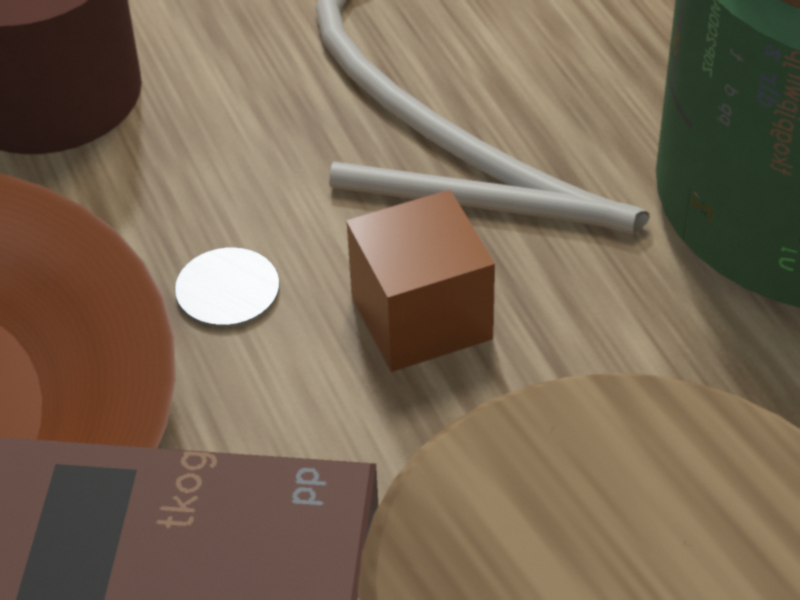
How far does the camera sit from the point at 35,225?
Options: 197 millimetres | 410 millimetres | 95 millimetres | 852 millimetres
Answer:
410 millimetres
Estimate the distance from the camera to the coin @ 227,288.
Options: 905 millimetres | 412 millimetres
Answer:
412 millimetres
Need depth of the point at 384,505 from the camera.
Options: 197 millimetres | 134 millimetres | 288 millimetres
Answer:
197 millimetres
